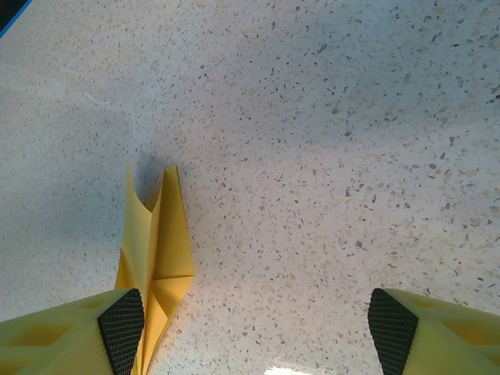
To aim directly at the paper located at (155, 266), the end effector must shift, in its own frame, down.
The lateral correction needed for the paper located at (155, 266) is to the left.
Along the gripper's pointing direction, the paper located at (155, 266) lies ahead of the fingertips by 146 millimetres.
